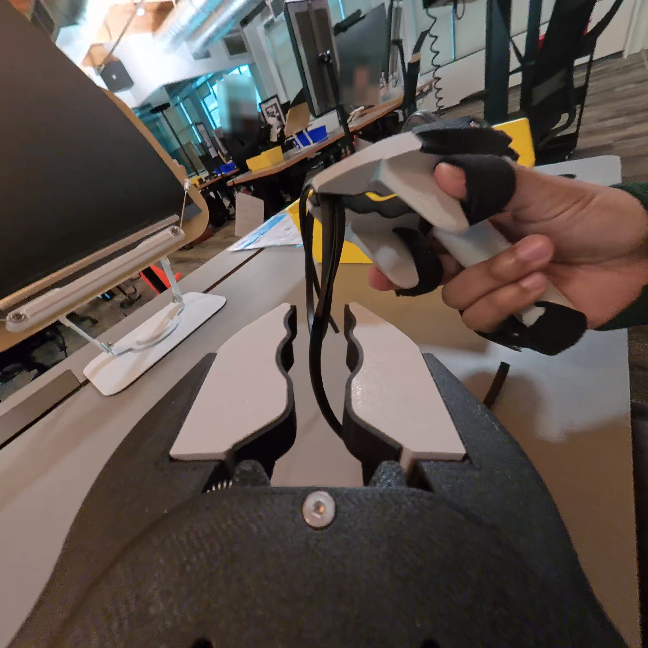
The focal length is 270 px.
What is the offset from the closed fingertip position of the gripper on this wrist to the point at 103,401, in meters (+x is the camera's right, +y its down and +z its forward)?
(-0.299, 0.114, 0.226)

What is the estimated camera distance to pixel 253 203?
259.8 cm

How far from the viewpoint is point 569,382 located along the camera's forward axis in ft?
0.62

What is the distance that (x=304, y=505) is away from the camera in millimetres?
51

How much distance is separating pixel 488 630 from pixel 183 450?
0.06 m

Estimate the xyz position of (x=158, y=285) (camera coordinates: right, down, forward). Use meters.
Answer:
(-1.164, -0.274, 1.911)

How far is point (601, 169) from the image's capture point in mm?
397

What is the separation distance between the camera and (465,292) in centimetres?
15.7

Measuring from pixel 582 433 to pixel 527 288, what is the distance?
0.344 feet

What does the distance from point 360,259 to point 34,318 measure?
1.310 feet

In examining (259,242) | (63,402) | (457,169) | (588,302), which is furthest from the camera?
(259,242)

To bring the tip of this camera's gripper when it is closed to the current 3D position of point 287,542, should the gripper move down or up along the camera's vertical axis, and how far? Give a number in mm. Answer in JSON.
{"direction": "down", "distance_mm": 46}

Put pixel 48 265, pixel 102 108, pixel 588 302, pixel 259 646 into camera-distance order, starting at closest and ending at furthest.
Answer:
1. pixel 259 646
2. pixel 588 302
3. pixel 48 265
4. pixel 102 108

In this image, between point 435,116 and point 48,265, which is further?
point 48,265

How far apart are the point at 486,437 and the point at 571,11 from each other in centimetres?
211.9

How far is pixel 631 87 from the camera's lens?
2.90m

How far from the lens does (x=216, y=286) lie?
0.57m

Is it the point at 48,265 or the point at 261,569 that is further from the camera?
the point at 48,265

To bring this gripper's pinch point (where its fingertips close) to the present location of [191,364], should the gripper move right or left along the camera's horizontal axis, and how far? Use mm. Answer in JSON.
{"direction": "left", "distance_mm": 177}

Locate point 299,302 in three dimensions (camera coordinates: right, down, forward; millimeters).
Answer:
(-35, -31, 396)

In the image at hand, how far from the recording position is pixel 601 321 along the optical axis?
150 millimetres

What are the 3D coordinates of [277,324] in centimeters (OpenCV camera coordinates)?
(-1.9, 0.0, 10.8)

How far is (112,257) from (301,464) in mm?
336

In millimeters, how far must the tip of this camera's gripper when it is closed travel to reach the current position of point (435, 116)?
189

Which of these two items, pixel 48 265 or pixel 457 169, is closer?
pixel 457 169

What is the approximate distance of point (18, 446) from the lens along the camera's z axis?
13.93 inches

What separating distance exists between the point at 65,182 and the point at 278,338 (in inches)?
15.90
